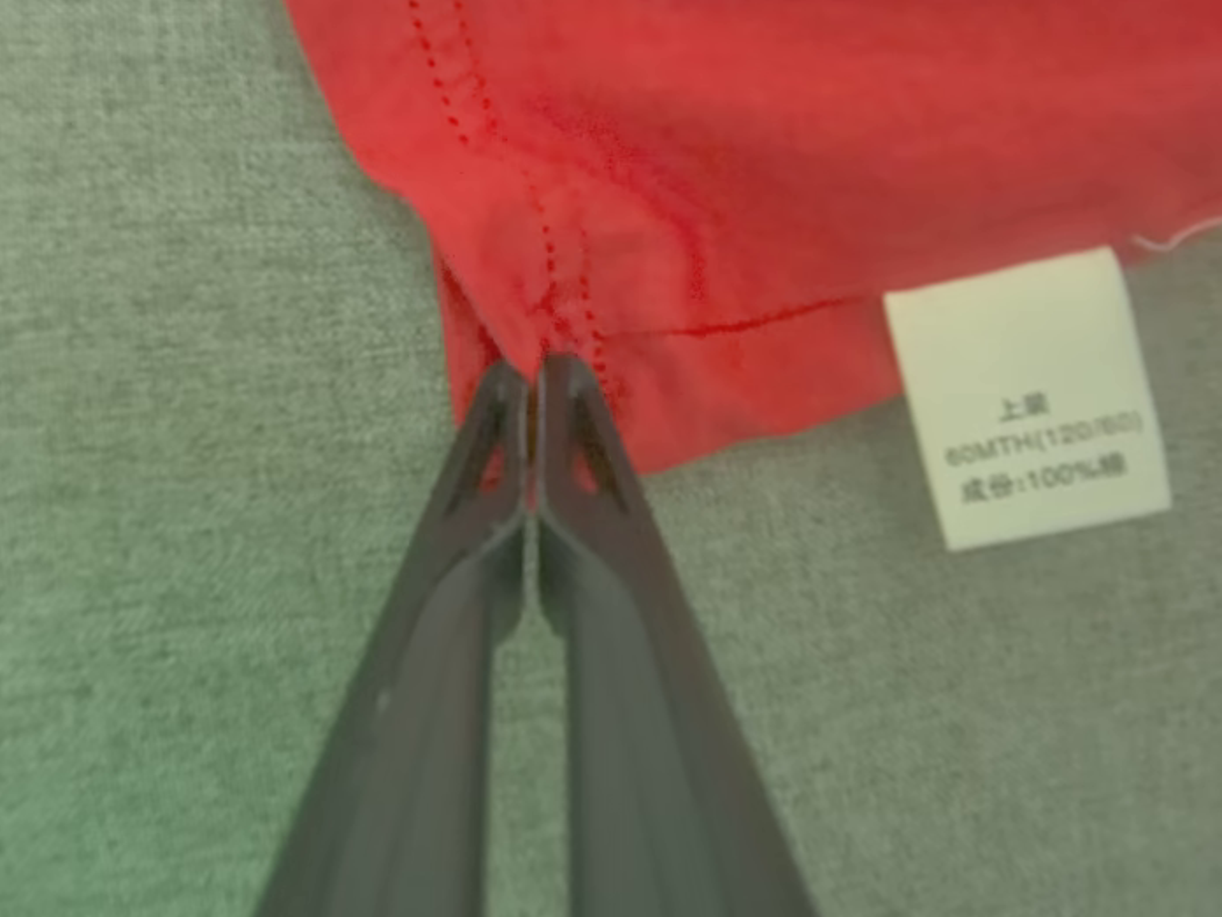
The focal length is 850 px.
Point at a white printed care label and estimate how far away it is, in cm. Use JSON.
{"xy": [1017, 338], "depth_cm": 10.5}
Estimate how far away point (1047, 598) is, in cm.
11.6
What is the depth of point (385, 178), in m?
0.105
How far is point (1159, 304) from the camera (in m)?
0.124
